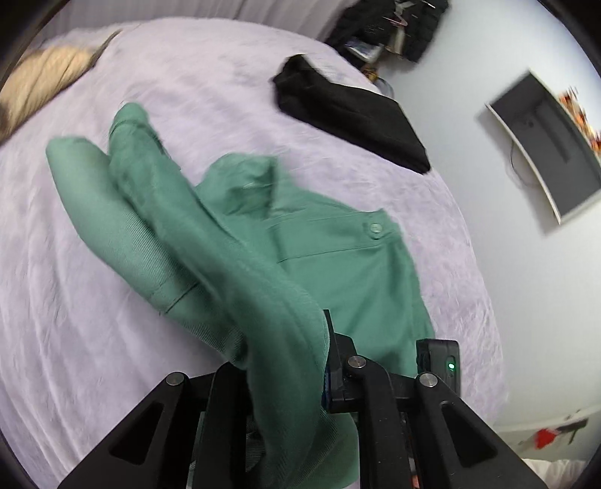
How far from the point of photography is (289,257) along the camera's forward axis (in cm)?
24.0

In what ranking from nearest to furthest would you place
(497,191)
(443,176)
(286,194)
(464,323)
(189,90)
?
(286,194) < (189,90) < (464,323) < (497,191) < (443,176)

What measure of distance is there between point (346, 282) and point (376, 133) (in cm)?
36.3

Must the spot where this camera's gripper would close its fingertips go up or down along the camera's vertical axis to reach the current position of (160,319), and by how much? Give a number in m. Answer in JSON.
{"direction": "down", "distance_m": 0.030}

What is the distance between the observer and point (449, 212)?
1.659ft

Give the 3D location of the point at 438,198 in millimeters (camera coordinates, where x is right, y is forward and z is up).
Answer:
(348, 510, 148)

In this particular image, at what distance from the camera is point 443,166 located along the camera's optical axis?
110.0 centimetres

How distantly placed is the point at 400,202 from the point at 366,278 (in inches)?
9.11

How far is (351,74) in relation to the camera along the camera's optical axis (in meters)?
0.658

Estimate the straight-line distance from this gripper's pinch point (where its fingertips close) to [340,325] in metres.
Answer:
0.142

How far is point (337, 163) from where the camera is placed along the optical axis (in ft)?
1.298

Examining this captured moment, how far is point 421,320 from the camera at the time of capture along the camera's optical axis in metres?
0.339

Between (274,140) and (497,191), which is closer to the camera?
(274,140)

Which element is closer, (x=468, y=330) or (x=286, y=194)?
(x=286, y=194)

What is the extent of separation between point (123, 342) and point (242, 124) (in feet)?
1.197

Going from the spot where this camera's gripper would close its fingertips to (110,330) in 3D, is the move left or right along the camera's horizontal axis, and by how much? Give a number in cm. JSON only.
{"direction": "left", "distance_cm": 19.7}

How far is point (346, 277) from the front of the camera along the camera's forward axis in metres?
0.280

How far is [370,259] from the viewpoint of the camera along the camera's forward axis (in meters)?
0.319

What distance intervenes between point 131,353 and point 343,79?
0.873 m

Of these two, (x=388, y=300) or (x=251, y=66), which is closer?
(x=388, y=300)

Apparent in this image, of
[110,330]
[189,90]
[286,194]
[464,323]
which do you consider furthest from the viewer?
[464,323]

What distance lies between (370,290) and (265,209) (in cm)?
16.9

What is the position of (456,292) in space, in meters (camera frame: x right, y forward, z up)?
(0.326, 0.412, -0.076)

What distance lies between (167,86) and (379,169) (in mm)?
491

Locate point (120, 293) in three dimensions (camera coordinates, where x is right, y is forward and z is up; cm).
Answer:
(-19.0, 18.6, -3.9)

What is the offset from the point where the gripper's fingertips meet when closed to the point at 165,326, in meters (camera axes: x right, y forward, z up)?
(-0.140, 0.071, -0.037)

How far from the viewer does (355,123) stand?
0.420 meters
